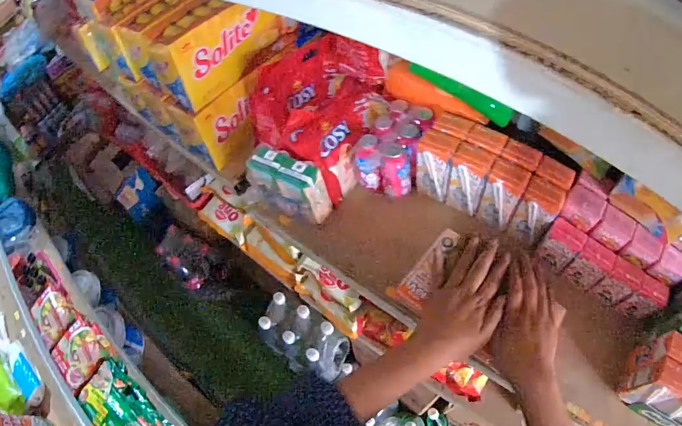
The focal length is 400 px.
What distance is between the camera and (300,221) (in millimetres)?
628

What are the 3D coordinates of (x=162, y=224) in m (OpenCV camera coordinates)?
(-0.748, 0.034, 1.537)

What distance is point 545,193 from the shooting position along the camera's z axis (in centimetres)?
45.8

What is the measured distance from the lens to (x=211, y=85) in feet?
1.87

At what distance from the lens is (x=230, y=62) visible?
1.838 ft

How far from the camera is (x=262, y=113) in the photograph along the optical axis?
0.62 m

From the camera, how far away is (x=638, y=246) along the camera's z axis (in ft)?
1.35

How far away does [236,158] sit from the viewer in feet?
2.15

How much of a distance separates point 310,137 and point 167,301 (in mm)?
1229

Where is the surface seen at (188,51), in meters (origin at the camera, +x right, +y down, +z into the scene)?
(-0.217, -0.223, 0.489)

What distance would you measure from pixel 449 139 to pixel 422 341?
26.8 centimetres

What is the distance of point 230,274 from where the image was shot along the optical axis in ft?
4.85

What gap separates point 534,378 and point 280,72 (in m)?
0.56

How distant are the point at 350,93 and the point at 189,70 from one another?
24.5cm

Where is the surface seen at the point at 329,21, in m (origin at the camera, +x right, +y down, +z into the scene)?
(-0.010, -0.112, 0.214)

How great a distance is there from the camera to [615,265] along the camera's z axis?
0.43m
